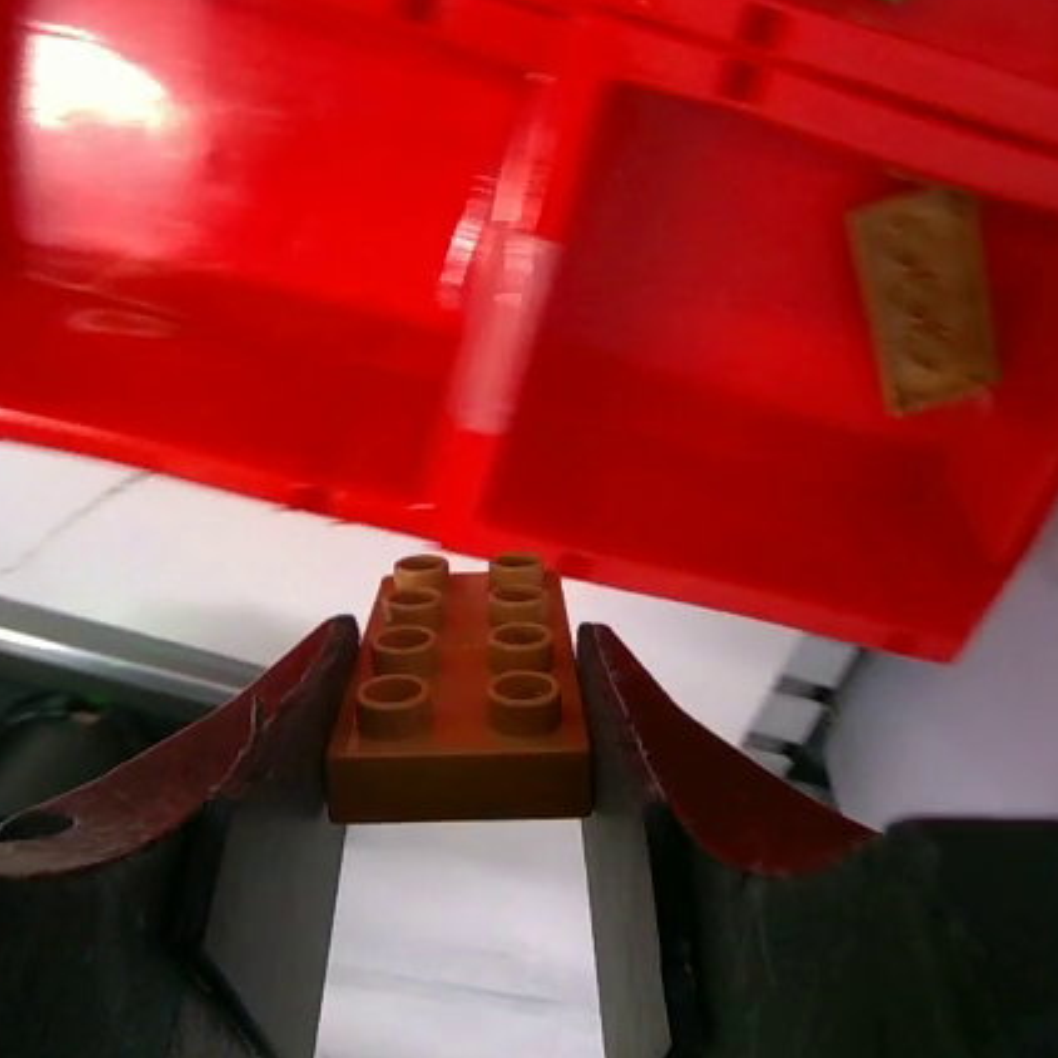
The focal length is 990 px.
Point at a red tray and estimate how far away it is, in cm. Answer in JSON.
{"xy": [294, 221], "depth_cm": 27.8}
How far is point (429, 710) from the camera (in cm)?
12.2
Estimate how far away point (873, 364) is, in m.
0.292
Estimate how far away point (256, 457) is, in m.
0.238
